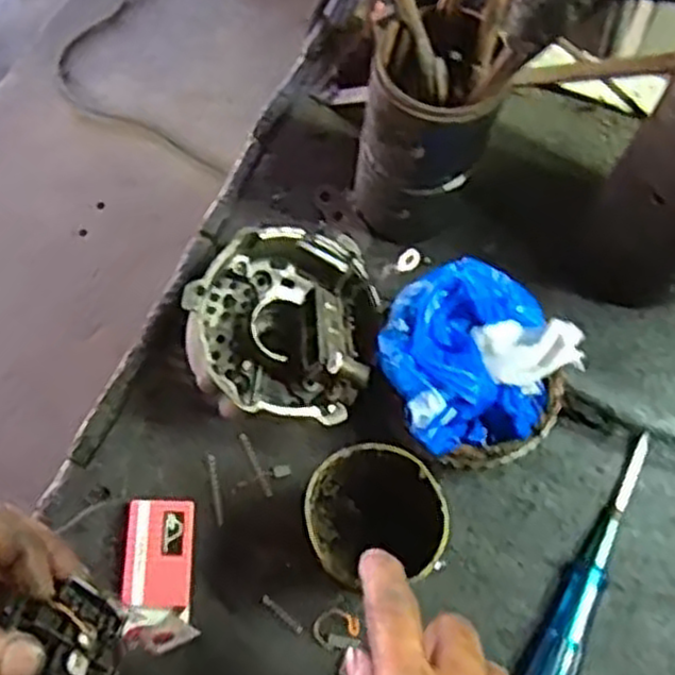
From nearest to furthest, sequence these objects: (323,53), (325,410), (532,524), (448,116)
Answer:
1. (448,116)
2. (325,410)
3. (532,524)
4. (323,53)

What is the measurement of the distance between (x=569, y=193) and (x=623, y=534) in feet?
0.789

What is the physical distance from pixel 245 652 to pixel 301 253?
0.256 metres

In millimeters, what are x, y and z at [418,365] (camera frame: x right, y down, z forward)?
(47, 15, 482)

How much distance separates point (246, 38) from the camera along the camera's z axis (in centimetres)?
173.1

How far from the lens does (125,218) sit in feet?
5.047

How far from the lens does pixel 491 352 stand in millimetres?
503

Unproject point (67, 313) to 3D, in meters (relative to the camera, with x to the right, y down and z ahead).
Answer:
(-0.530, -0.048, 1.506)

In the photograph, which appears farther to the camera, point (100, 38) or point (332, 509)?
point (100, 38)

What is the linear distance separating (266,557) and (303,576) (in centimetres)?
2.7

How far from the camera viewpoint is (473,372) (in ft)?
1.578

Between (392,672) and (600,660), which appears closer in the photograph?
(392,672)

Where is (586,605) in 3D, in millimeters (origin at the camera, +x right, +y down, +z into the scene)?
(148, 158, 517)

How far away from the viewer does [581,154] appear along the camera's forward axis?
2.011 ft

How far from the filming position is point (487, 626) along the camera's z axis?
1.750ft

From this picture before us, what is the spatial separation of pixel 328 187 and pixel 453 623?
0.329m

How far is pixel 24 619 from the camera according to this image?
1.119 feet

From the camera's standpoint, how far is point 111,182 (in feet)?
5.061

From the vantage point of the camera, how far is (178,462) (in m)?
0.548

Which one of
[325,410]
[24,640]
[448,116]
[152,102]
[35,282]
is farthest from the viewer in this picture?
[152,102]

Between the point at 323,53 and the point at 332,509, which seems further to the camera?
the point at 323,53

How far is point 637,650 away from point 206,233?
394mm

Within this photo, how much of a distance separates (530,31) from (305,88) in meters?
0.297
